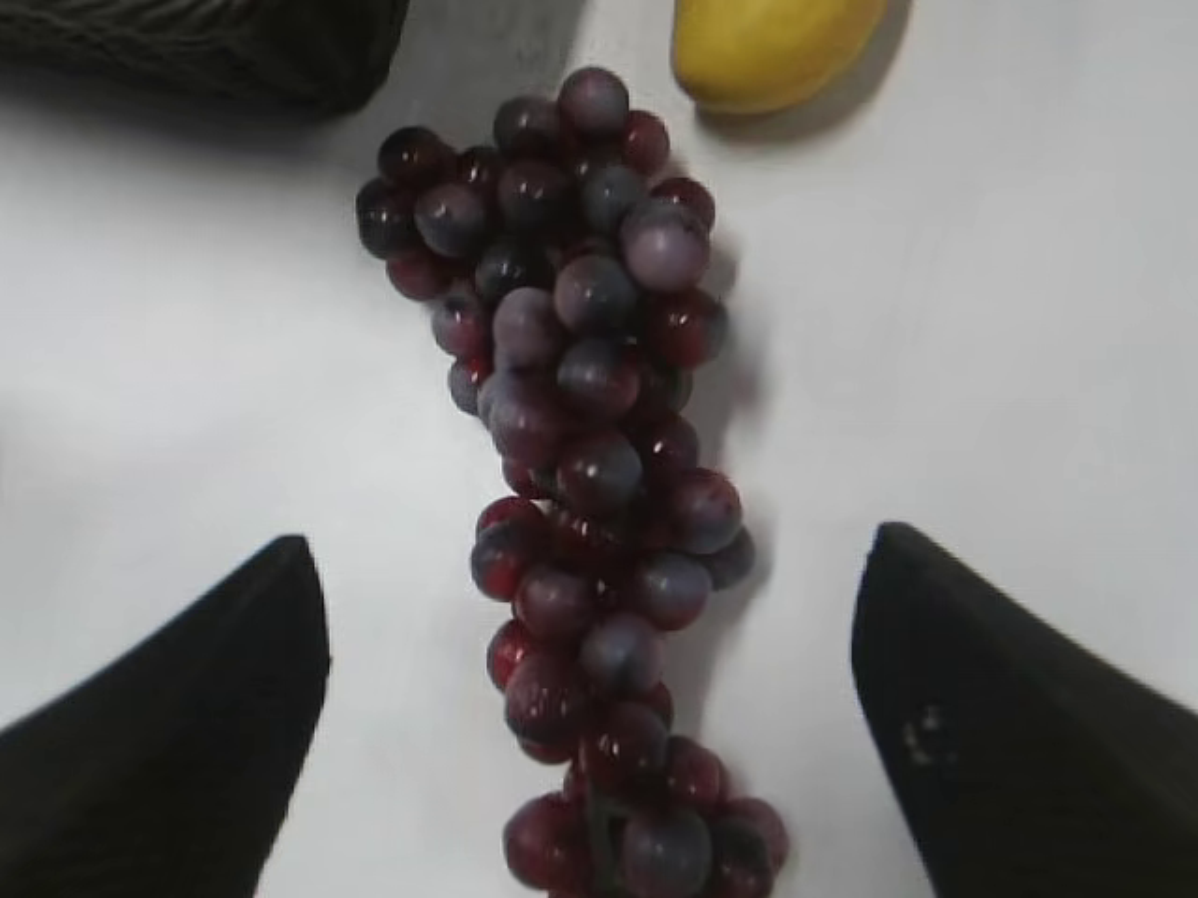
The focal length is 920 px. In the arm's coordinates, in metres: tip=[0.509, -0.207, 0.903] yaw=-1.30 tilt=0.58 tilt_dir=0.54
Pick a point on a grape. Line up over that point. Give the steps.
Grape: at (581, 470)
Going straight down, the gripper lands at: (654, 576)
Offset right in the image ≈ -0.013 m
Offset up in the image ≈ 0.022 m
Image right, in the arm's axes = (cos(yaw), sin(yaw)) = (cos(-1.30), sin(-1.30)) = (0.267, -0.964)
Image up, in the arm's axes = (-sin(yaw), cos(yaw)) = (0.964, 0.267)
Move = offset right × image right + offset up × image up = -0.013 × (0.267, -0.964) + 0.022 × (0.964, 0.267) = (0.018, 0.018) m
Goal = tip + move = (0.509, -0.207) + (0.018, 0.018) = (0.527, -0.189) m
Length of the move = √(0.018² + 0.018²) = 0.025 m
Lined up before the move (within 0.02 m)? 0.025 ≥ 0.02, so no
